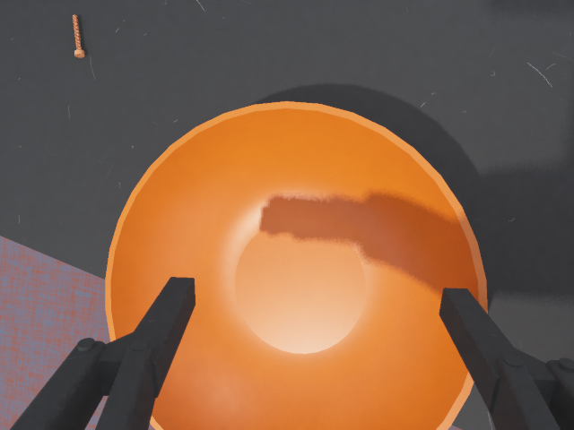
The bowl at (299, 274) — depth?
230 millimeters
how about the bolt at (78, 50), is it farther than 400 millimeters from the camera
No
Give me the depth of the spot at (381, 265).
218 millimeters
